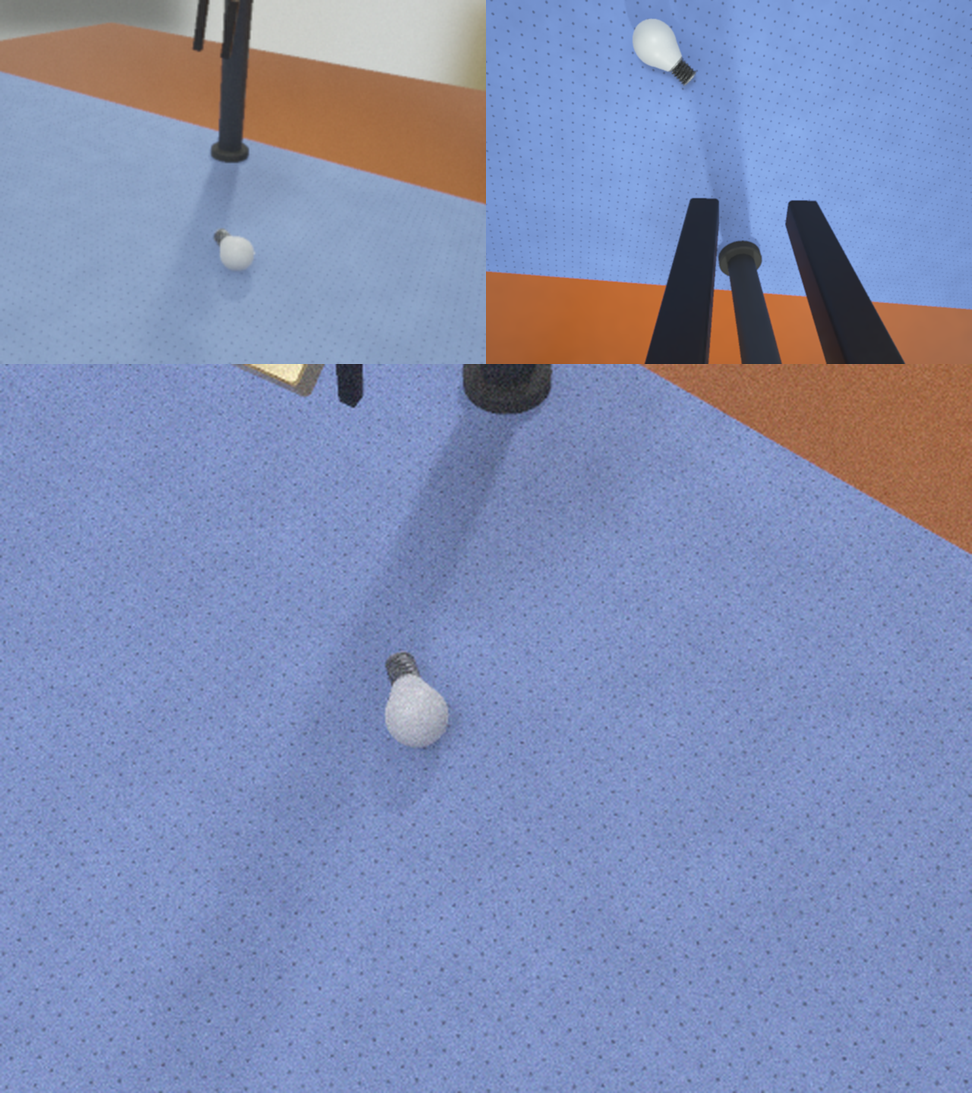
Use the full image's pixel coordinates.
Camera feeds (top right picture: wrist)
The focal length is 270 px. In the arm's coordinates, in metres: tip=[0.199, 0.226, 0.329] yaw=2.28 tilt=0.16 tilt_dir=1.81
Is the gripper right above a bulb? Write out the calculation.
Bulb: pixel (661, 49)
Going straight down, the gripper lands at: (708, 77)
Gap right in the image: about -0.056 m
Gap up in the image: about 0.039 m
Image right, in the arm's axes = (cos(yaw), sin(yaw)) = (cos(2.28), sin(2.28)) = (-0.651, 0.759)
Image up, in the arm's axes = (-sin(yaw), cos(yaw)) = (-0.759, -0.651)
Move = gap right * image right + gap up * image up = -0.056 * (-0.651, 0.759) + 0.039 * (-0.759, -0.651) = (0.007, -0.068) m
Goal = tip + move = (0.199, 0.226) + (0.007, -0.068) = (0.206, 0.158) m
Distance to move = sqrt(0.007^2 + (-0.068)^2) = 0.068 m
Lined up (within 0.02 m)? 0.068 >= 0.02, so no
